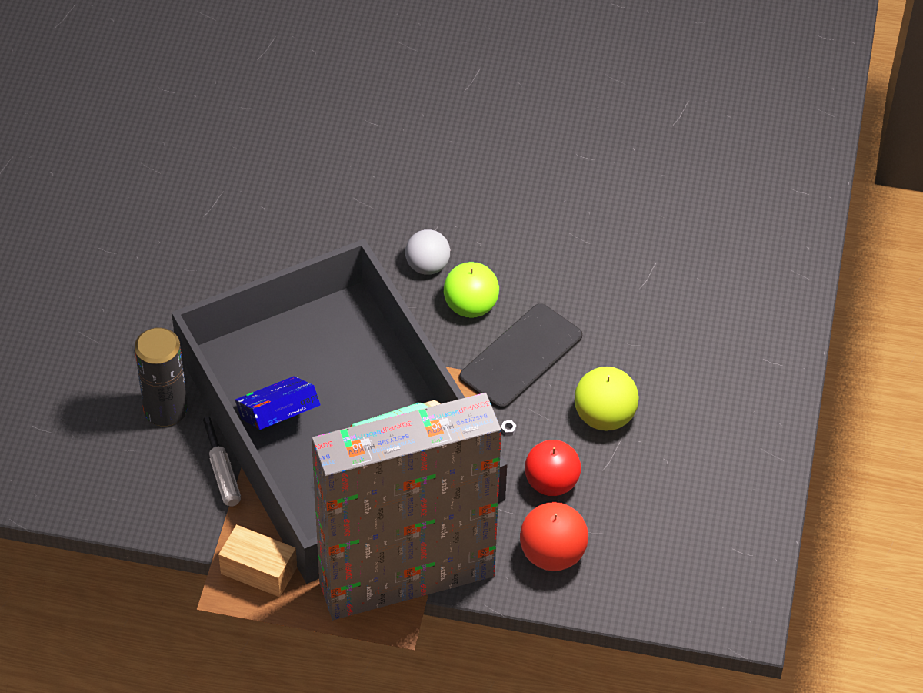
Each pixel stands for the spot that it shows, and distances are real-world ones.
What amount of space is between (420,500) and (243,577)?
277 mm

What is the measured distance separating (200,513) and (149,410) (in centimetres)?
14.8

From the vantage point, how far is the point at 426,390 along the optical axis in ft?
10.272

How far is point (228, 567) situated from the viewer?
295.2cm

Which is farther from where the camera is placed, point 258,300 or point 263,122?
point 263,122

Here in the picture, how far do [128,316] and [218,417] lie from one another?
0.211 meters

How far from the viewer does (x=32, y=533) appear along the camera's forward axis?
3005mm

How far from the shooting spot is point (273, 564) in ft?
9.612

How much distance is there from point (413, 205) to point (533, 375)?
1.040ft

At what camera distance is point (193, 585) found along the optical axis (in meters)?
3.670

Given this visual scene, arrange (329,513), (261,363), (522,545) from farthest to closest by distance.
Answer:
(261,363)
(522,545)
(329,513)

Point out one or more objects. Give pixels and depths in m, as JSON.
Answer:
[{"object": "ball", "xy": [428, 252], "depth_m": 3.202}, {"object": "can", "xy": [161, 376], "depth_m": 3.013}]

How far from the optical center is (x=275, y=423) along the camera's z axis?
3097mm

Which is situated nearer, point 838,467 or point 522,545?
point 522,545

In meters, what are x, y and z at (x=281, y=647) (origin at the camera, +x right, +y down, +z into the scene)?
(-0.253, 0.423, 3.610)

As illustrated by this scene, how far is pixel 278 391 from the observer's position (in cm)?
306.5

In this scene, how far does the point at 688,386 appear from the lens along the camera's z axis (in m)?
3.145

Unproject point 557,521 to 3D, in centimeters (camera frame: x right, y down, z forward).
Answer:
(11.0, 20.0, 293.4)
